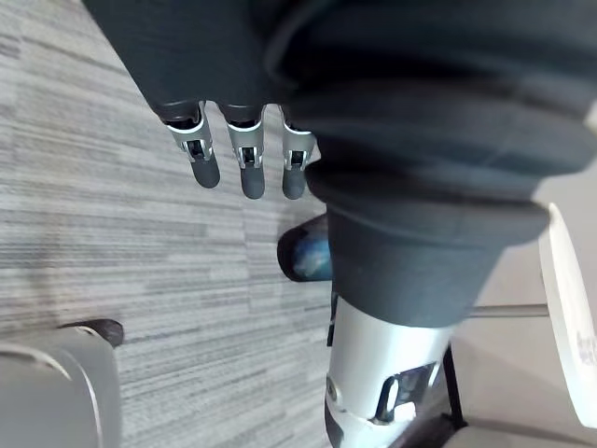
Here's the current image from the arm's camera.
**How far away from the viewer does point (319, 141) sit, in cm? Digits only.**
7.1

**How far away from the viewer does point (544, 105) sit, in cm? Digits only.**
4.9

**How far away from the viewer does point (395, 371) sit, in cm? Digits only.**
8.1

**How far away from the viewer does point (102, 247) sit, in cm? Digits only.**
50.2

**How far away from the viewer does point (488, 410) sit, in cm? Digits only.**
101.2

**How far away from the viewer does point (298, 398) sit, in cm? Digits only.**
72.9

